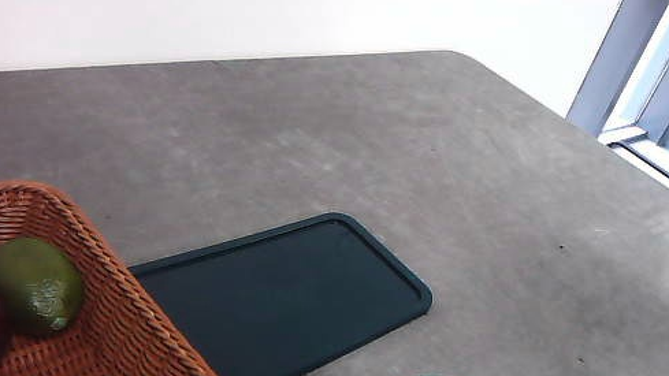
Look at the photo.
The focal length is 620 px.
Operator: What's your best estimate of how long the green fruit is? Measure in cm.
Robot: 7.3cm.
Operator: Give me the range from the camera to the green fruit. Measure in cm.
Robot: 42.2cm.
